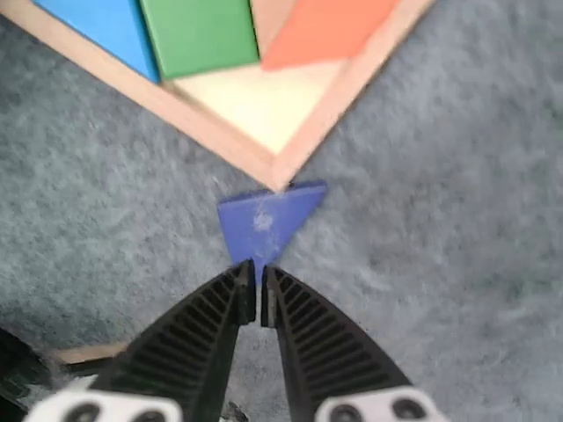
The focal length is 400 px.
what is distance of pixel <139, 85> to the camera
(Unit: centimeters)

14.6 centimeters

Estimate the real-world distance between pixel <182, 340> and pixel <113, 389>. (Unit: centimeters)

1.8 centimeters

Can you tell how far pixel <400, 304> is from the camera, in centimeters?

19.5 centimeters

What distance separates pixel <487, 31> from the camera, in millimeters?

145 millimeters

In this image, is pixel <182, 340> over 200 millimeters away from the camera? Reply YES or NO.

NO

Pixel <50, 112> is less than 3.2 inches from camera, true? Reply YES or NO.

NO

